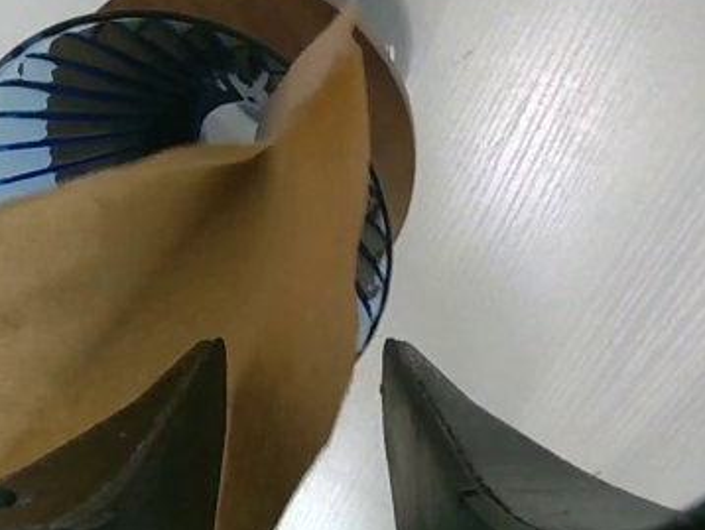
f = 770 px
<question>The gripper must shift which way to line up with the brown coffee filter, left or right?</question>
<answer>Left</answer>
